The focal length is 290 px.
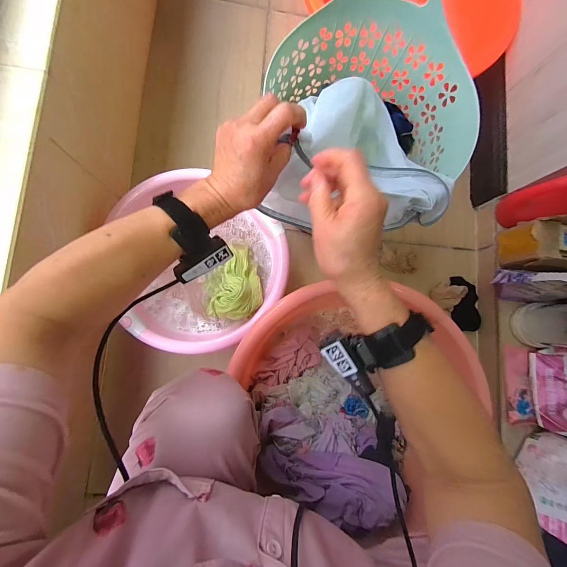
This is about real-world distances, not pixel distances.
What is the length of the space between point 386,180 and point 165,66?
627mm

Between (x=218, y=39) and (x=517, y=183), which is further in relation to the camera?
(x=218, y=39)

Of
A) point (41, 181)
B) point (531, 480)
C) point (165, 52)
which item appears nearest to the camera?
point (41, 181)

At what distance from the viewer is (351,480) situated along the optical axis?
18.86 inches

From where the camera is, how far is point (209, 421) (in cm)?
30.4

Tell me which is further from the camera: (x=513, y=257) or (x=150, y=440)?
(x=513, y=257)

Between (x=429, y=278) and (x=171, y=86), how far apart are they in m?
0.80

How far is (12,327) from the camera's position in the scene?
0.21m

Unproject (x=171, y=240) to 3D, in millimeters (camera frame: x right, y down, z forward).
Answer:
(-111, -43, 285)

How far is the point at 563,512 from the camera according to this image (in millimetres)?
552

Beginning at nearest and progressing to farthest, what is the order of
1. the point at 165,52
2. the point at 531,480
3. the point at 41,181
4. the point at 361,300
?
the point at 361,300 → the point at 41,181 → the point at 531,480 → the point at 165,52

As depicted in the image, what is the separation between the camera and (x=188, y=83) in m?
0.72

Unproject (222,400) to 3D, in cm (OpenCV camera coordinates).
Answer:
(-6.8, 13.0, 31.8)

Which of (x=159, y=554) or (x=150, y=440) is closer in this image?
(x=159, y=554)

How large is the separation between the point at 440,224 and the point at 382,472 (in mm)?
589

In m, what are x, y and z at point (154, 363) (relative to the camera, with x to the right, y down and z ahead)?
(-0.289, 0.180, 0.646)

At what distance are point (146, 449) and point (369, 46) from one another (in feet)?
2.37

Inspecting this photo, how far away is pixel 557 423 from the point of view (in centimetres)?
57.8

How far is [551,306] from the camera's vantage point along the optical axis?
61.7 cm

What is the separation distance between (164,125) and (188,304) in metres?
0.46

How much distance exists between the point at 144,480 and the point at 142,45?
2.950 ft

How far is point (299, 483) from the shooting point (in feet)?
1.56

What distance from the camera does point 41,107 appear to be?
37.7cm
